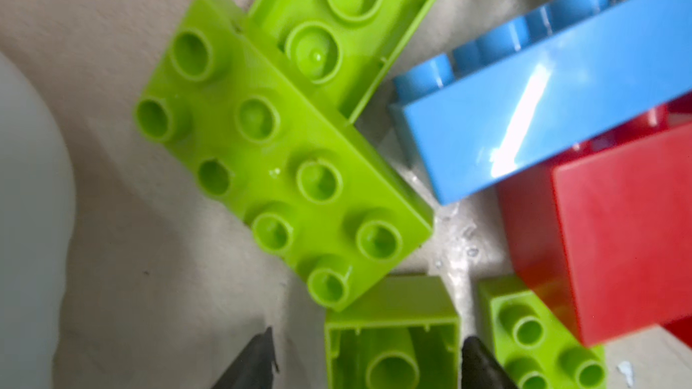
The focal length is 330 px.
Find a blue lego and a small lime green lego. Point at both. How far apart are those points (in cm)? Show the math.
Blue lego: at (650, 31), depth ≈ 5.8 cm
Small lime green lego: at (275, 155), depth ≈ 6.8 cm
Offset in the image plane ≈ 7.1 cm
Depth offset = 6.8 - 5.8 = 1.0 cm
Total distance = sqrt(offset in the image plane^2 + depth offset^2) = sqrt(7.1^2 + 1.0^2) = 7.2 cm
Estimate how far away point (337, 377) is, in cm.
8.2
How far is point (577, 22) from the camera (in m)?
0.063
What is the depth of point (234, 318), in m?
0.100
